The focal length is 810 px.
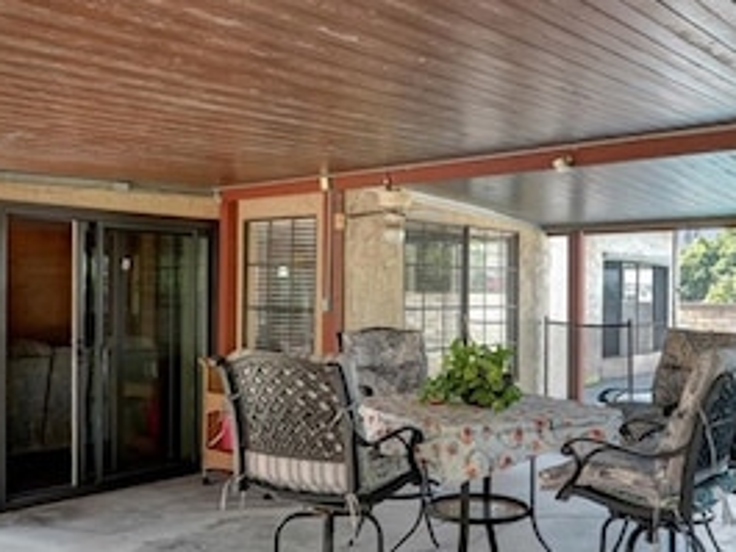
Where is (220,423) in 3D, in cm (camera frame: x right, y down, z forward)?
(-114, 116, 640)

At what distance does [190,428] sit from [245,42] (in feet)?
14.9

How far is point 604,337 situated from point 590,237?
7.57 ft

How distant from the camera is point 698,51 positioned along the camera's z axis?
9.58ft

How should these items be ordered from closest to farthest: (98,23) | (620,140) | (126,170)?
(98,23) → (620,140) → (126,170)

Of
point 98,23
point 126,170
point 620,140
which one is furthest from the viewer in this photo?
point 126,170

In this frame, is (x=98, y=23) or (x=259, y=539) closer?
(x=98, y=23)

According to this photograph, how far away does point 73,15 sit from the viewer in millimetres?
2662

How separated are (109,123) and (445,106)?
175 centimetres

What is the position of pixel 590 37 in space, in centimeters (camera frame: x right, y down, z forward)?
(78, -83, 280)

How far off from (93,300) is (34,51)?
3.36 meters

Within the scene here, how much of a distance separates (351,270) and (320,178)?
862 mm

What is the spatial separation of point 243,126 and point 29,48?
1.46 metres

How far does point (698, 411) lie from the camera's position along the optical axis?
9.22 ft

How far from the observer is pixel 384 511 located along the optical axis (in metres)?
5.78

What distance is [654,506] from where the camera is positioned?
9.55ft

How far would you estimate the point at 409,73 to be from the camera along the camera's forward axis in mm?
3306

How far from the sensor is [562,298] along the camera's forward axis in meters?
10.1

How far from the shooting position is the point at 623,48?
291 centimetres

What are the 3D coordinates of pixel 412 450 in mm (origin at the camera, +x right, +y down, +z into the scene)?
(185, 704, 3244)

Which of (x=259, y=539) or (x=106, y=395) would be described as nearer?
(x=259, y=539)

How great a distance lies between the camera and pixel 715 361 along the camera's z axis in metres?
2.89

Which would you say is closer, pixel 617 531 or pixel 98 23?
pixel 98 23
